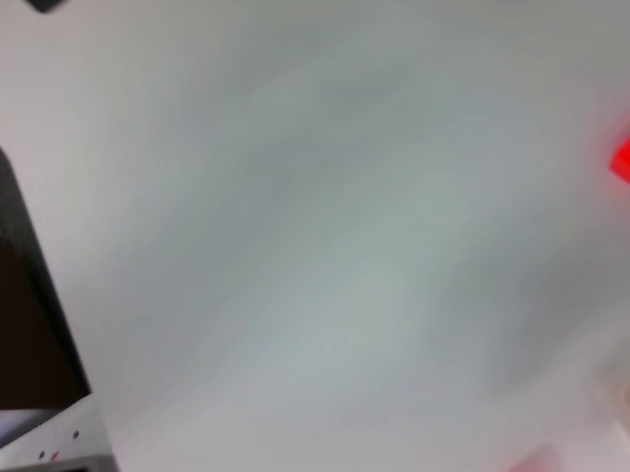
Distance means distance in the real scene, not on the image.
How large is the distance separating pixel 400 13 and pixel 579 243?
0.414ft

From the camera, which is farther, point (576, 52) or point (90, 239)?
point (90, 239)

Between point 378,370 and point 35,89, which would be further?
point 35,89

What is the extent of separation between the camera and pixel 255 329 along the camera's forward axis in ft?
0.908

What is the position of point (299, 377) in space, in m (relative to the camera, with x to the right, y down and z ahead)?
(-0.006, 0.058, 0.265)

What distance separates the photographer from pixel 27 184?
0.330 m

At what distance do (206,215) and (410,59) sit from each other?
0.114 metres

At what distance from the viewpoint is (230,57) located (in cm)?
30.9

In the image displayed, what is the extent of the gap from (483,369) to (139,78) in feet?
0.694

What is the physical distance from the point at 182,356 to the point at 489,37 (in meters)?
0.189

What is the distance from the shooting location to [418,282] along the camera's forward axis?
0.259m

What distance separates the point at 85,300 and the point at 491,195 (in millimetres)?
189

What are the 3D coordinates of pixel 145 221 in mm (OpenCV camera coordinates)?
(-79, -7, 305)

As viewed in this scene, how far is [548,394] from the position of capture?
23.5 cm

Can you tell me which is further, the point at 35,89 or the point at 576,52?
the point at 35,89

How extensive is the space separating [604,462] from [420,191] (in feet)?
0.393

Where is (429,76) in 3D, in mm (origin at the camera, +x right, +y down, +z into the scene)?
(49, -68, 277)

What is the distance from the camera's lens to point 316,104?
0.290 metres

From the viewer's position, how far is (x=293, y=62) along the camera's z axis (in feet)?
0.977

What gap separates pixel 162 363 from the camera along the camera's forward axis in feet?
0.941

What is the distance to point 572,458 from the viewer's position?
228mm
